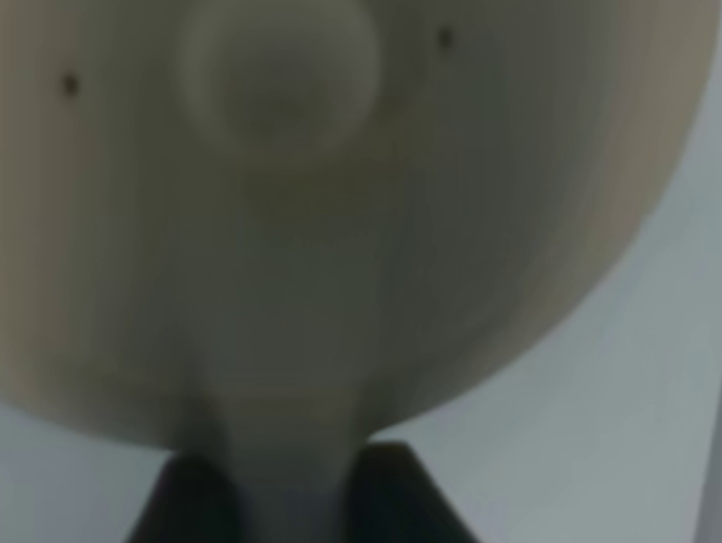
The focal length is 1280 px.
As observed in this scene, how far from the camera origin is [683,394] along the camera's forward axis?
0.351 m

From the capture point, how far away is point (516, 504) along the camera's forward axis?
1.066 feet

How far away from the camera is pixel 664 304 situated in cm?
33.1

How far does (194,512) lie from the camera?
0.335 ft

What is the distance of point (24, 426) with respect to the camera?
0.234 metres

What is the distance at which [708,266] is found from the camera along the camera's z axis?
33.6 cm

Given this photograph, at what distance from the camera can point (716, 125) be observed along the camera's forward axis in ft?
1.034

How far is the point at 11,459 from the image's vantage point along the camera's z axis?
23.6cm

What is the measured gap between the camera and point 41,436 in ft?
0.778
